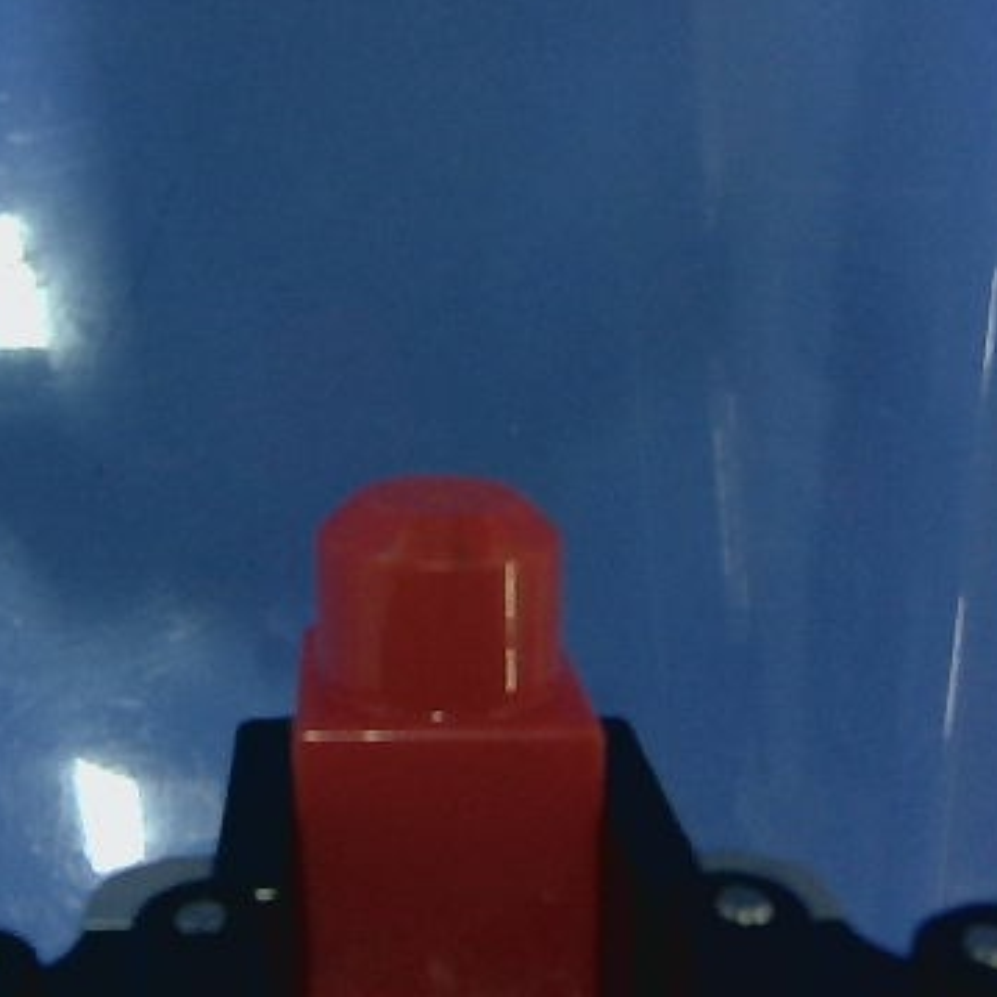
Quick one: fingertip distance to the red block located at <442, 776>?
=> 3.4 centimetres.
